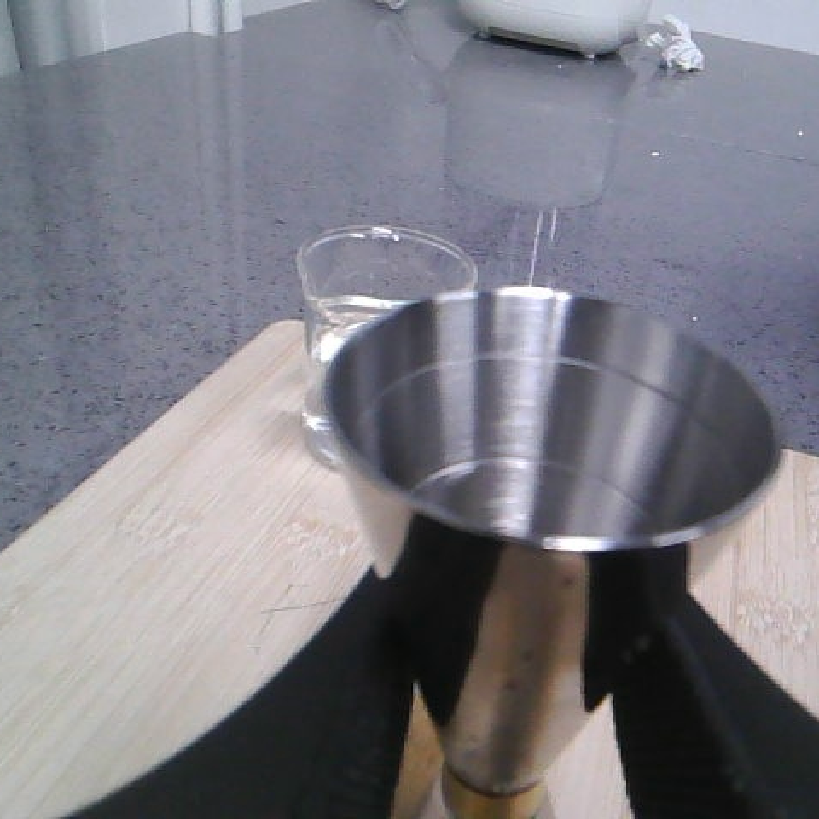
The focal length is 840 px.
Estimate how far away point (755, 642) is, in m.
0.214
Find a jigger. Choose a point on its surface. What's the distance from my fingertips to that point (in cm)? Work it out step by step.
Where the fingertips would meet: pixel (518, 614), depth ≈ 11.6 cm
Jigger: pixel (541, 442), depth ≈ 11.4 cm
Forward = object depth - fingertip depth = 11.4 - 11.6 = -0.2 cm
Right of the fingertips ≈ 0.3 cm
Down from the fingertips ≈ -2.4 cm
Straight-line distance = sqrt(forward^2 + right^2 + down^2) = sqrt((-0.2)^2 + 0.3^2 + (-2.4)^2) = 2.4 cm
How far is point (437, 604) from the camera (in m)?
0.078
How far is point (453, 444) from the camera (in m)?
0.111
